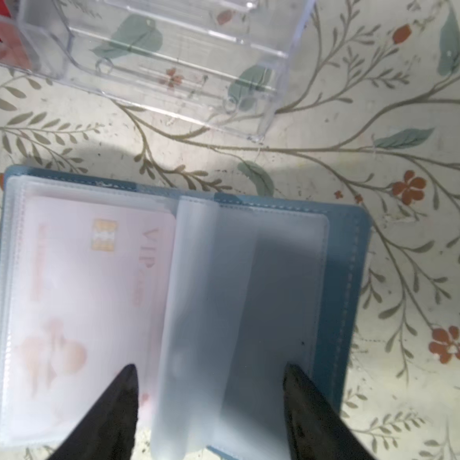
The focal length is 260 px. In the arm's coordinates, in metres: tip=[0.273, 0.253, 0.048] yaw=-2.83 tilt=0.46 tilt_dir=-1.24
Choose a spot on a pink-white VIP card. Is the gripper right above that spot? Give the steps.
Pink-white VIP card: pixel (91, 262)
Spot straight below the gripper: (210, 337)
Offset right in the image ≈ -0.046 m
Offset up in the image ≈ 0.038 m
Image right, in the arm's axes = (cos(yaw), sin(yaw)) = (cos(-2.83), sin(-2.83)) = (-0.952, -0.307)
Image up, in the arm's axes = (-sin(yaw), cos(yaw)) = (0.307, -0.952)
Move = offset right · image right + offset up · image up = -0.046 · (-0.952, -0.307) + 0.038 · (0.307, -0.952) = (0.055, -0.022) m
Goal = tip + move = (0.273, 0.253) + (0.055, -0.022) = (0.328, 0.231) m
Distance to move = √(0.055² + (-0.022)²) = 0.059 m
Lined up (within 0.02 m)? 0.059 ≥ 0.02, so no
